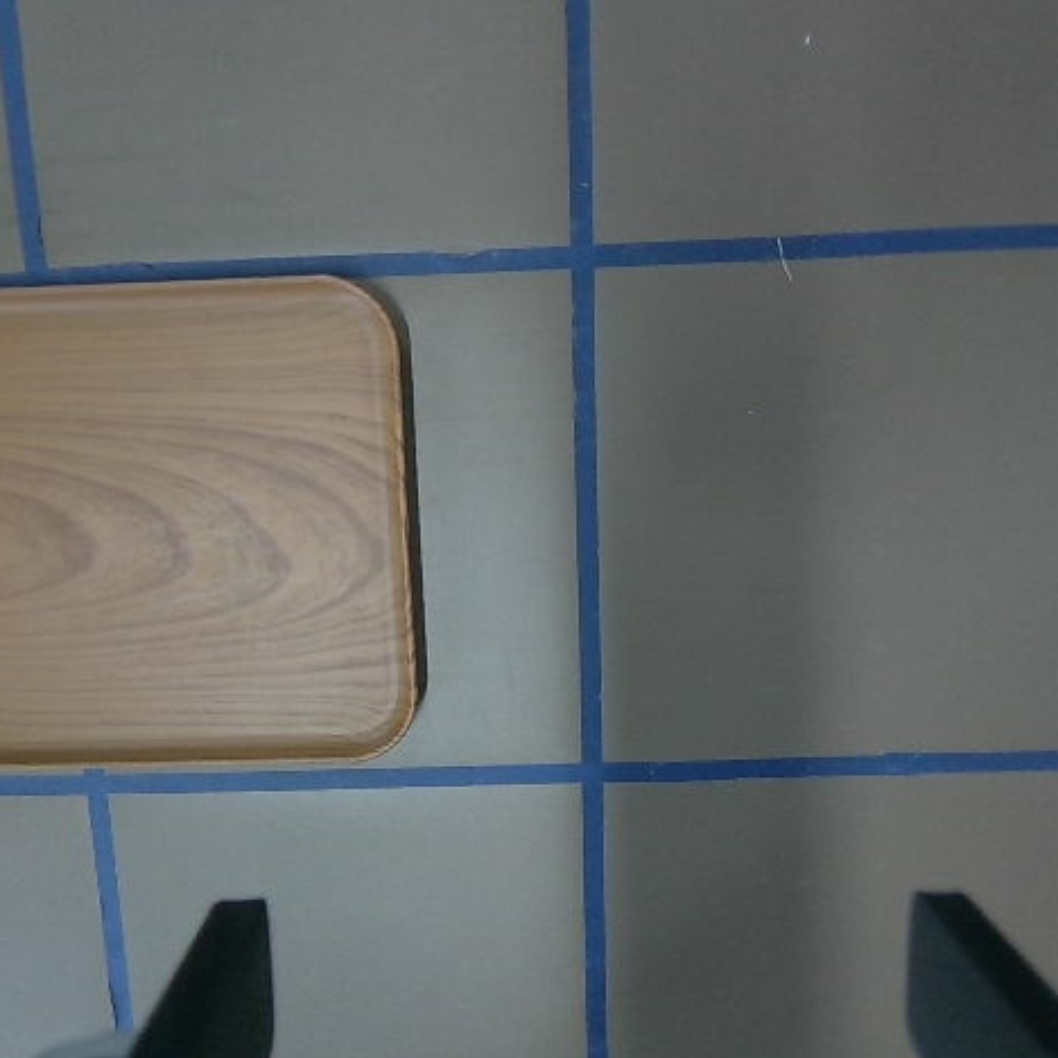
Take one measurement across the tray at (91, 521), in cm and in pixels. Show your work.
True size ≈ 22.4 cm
Edge pixels: (89, 287), (98, 759)
Apparent size = sqrt((98 - 89)^2 + (759 - 287)^2) = 472 px
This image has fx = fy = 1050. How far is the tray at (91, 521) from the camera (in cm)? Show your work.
Depth = focal length * true size / apparent size = 1050 * 22.4 / 472 = 49.8 cm
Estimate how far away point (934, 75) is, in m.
0.439
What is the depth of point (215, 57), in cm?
44.7
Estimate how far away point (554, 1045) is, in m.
0.534
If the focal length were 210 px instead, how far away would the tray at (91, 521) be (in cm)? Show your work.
Depth = focal length * true size / apparent size = 210 * 22.4 / 472 = 10.0 cm
